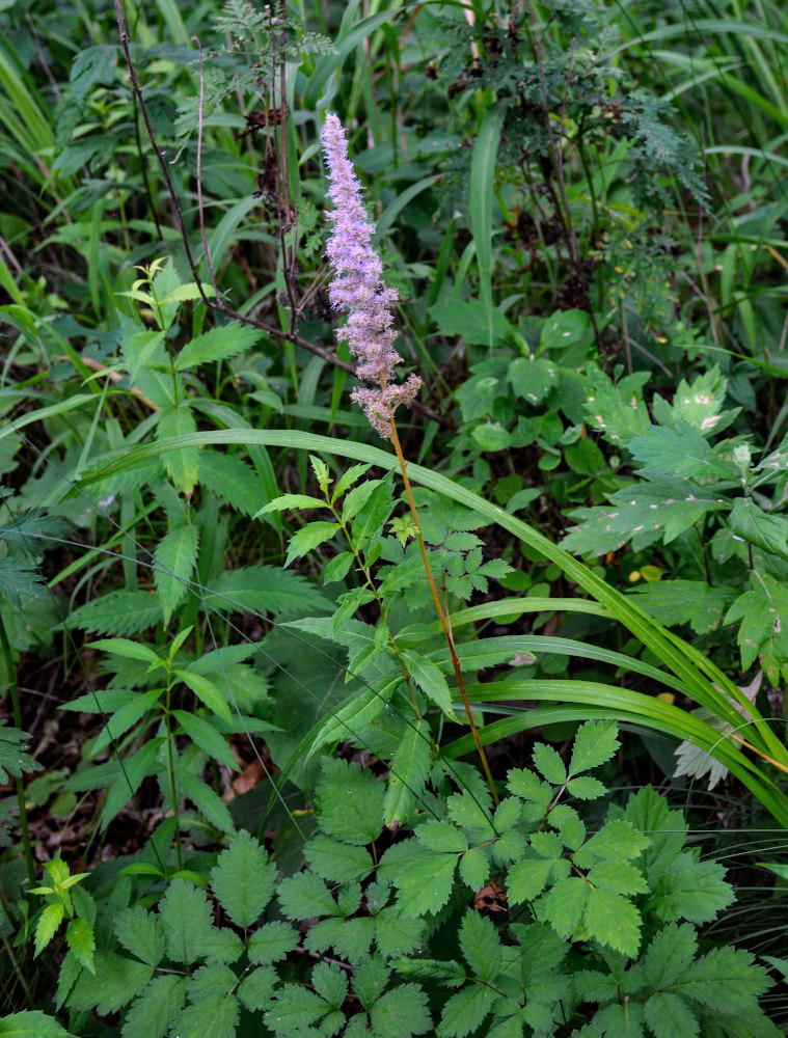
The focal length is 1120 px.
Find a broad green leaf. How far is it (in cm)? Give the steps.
Position in the image: (407, 773)
Endpoints: (389, 827), (424, 718)
Size in pixels = √((424 - 389)² + (827 - 718)²) = 114 px
True size ≈ 6.1 cm
Depth = focal length × true size / size in pixels = 1120 × 6.1 / 114 = 59.9 cm
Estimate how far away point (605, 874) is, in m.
0.56
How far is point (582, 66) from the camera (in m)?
0.83
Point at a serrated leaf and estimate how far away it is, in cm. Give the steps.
Position in the image: (265, 593)
Endpoints: (206, 589), (327, 599)
Size in pixels = √((327 - 206)² + (599 - 589)²) = 121 px
True size ≈ 8.1 cm
Depth = focal length × true size / size in pixels = 1120 × 8.1 / 121 = 75.0 cm
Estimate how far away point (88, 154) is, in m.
0.97
